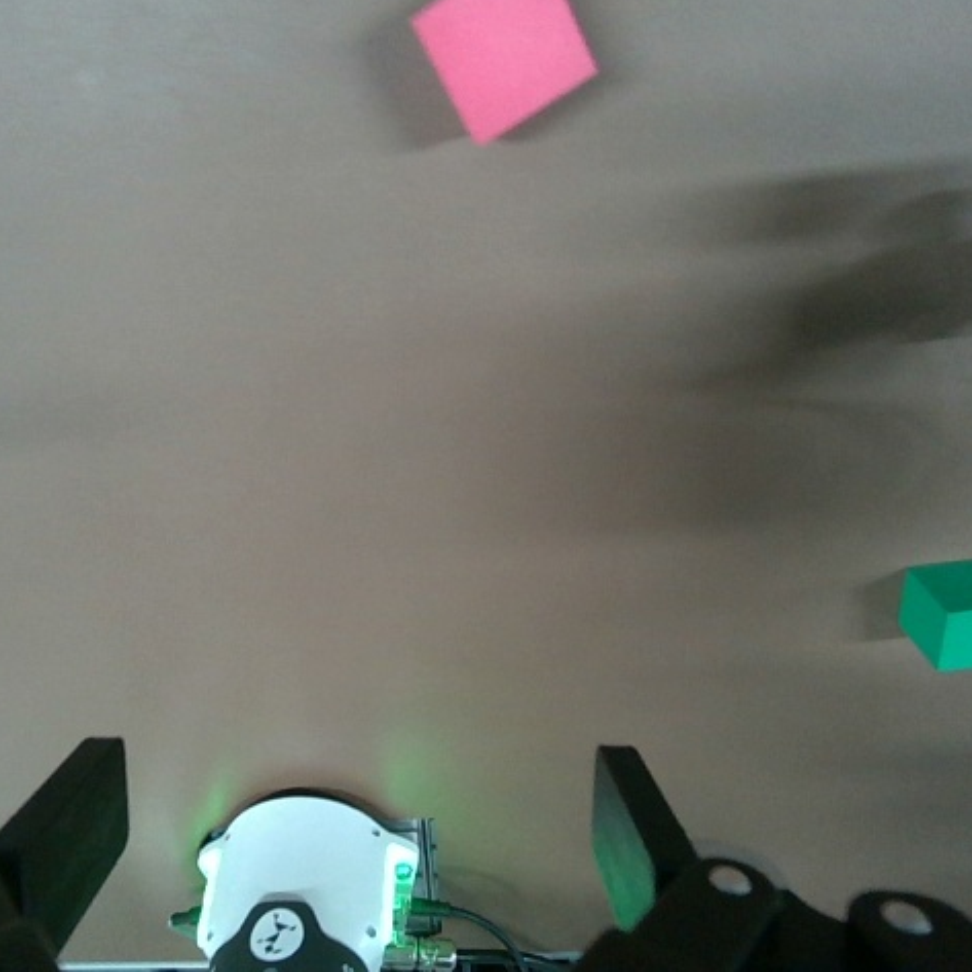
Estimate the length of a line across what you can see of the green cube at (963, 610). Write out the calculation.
Real span ≈ 7.1 cm
Endpoints: (963, 562), (963, 668)
Span in pixels = 668 - 562 = 106 px
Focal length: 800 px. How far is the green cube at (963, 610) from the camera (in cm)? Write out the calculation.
Distance = focal length * real span / span in pixels = 800 * 7.1 / 106 = 53.6 cm
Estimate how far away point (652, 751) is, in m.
0.625
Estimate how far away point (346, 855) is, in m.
0.630
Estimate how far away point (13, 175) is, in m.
0.423
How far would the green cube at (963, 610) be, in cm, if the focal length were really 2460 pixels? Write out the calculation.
Distance = focal length * real span / span in pixels = 2460 * 7.1 / 106 = 164.8 cm
